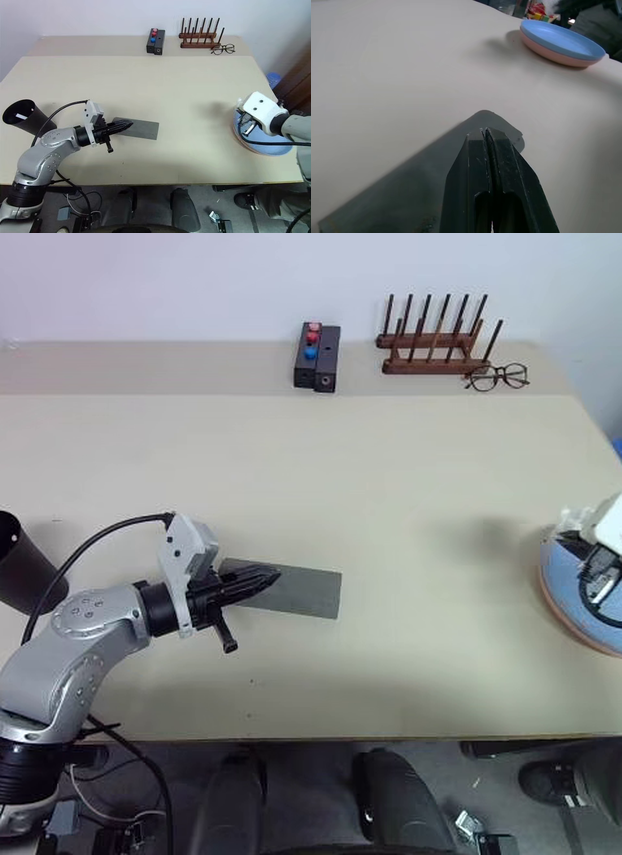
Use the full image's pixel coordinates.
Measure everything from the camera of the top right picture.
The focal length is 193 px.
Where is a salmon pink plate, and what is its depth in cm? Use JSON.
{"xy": [554, 53], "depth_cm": 34.6}
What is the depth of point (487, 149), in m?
0.076
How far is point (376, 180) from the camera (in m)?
0.141
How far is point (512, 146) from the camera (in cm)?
7.4
